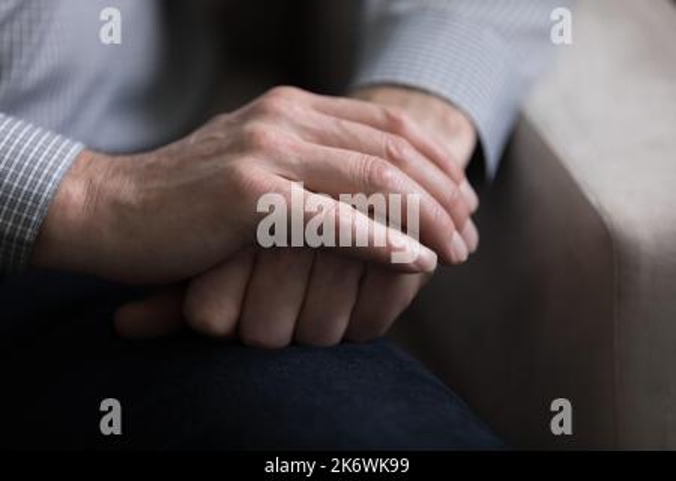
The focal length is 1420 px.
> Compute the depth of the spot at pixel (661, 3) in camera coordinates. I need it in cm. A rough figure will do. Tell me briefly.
87 centimeters.
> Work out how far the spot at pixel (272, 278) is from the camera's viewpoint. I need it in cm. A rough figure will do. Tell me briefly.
72 centimeters.
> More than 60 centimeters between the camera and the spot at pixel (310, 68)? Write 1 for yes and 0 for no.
1
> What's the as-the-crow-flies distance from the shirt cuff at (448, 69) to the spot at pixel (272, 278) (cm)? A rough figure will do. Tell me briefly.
approx 19 centimeters
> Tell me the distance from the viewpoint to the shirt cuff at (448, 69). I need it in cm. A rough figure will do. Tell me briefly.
Close to 82 centimeters.
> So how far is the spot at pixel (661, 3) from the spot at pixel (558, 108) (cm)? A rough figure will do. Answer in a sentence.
That's roughly 12 centimeters.
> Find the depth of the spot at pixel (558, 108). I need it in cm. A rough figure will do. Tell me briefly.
Looks like 81 centimeters.
